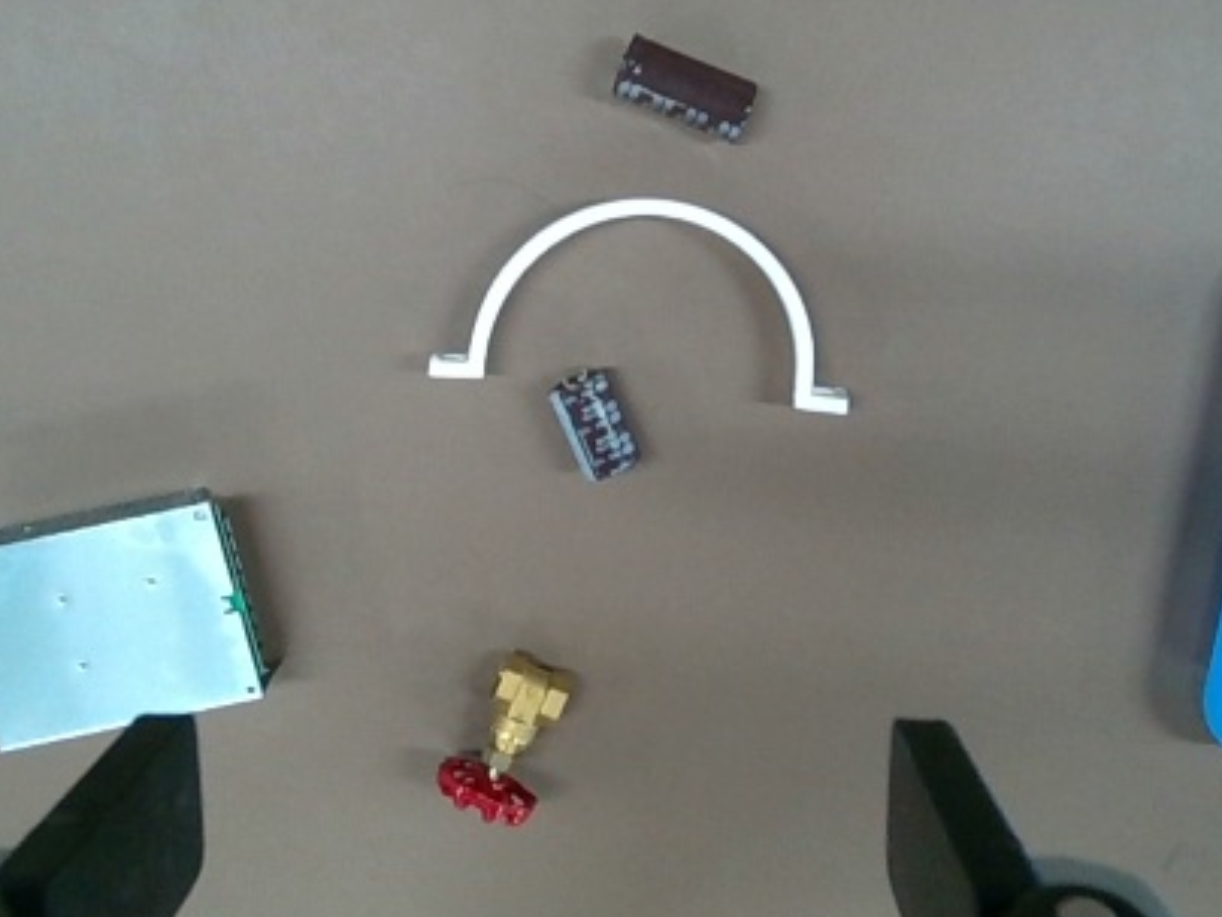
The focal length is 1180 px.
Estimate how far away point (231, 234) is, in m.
0.554
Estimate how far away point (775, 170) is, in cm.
56.2
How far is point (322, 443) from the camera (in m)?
0.572
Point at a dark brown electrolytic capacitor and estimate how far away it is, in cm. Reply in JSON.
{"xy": [685, 89], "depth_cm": 52.7}
